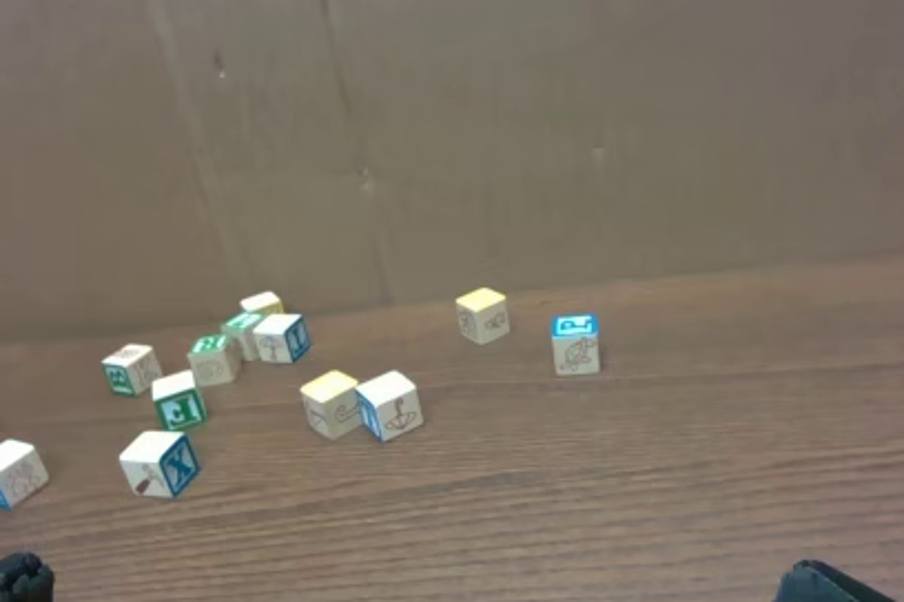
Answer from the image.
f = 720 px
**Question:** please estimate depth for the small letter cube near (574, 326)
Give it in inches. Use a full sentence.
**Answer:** The small letter cube near (574, 326) is at a depth of 19.0 inches.

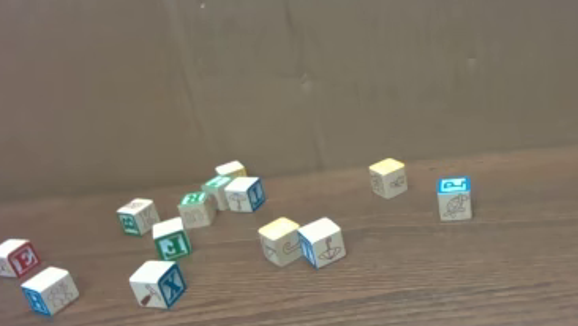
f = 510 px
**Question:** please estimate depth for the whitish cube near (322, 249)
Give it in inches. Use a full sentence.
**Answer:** The whitish cube near (322, 249) is at a depth of 17.8 inches.

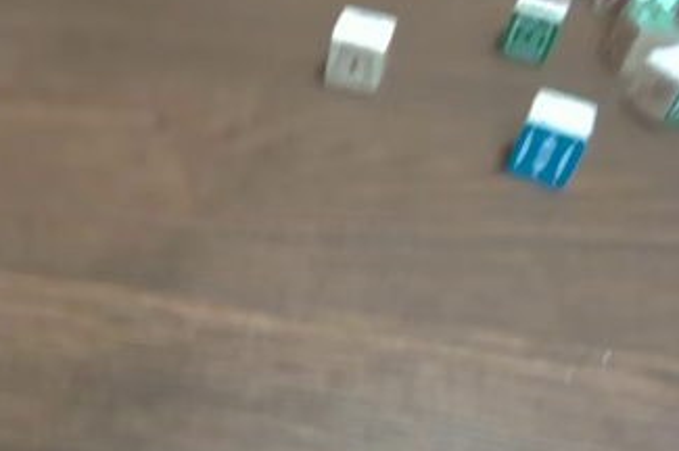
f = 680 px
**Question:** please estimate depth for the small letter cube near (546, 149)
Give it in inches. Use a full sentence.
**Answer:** The small letter cube near (546, 149) is at a depth of 12.9 inches.

